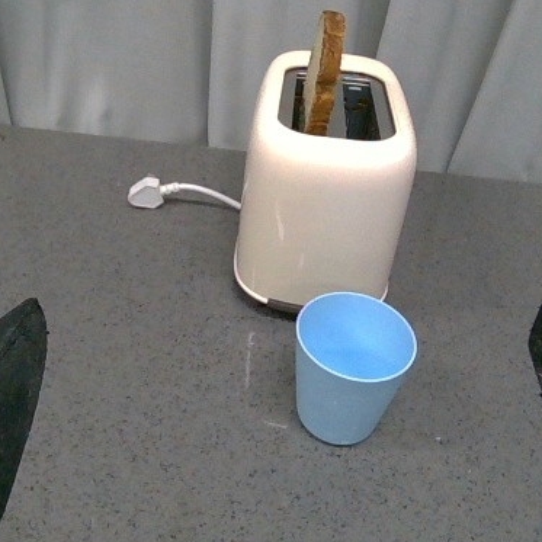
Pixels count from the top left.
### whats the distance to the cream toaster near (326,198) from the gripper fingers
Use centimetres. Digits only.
33.4

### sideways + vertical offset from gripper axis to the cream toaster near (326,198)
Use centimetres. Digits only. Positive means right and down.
[6.1, 13.7]

